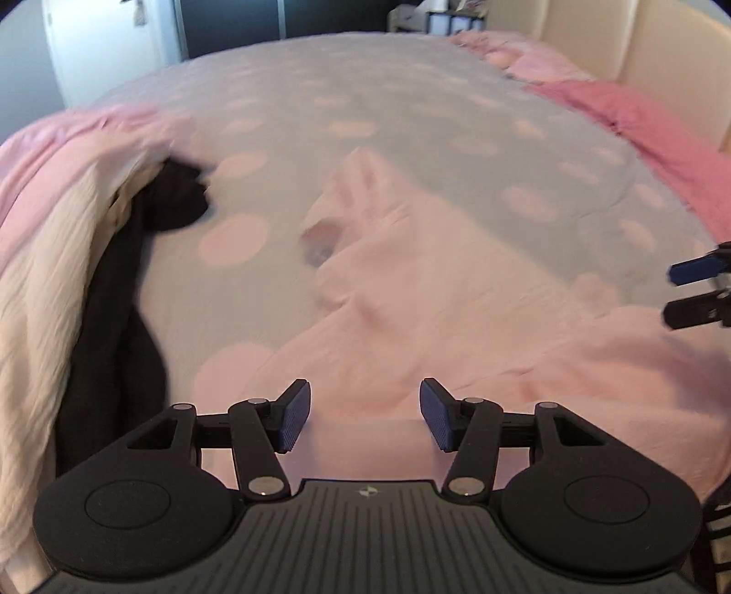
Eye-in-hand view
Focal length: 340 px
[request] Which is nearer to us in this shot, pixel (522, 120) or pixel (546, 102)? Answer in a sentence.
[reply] The nearer one is pixel (522, 120).
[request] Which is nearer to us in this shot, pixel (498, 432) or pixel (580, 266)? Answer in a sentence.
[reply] The nearer one is pixel (498, 432).
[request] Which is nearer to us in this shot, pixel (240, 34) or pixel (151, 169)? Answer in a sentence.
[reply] The nearer one is pixel (151, 169).
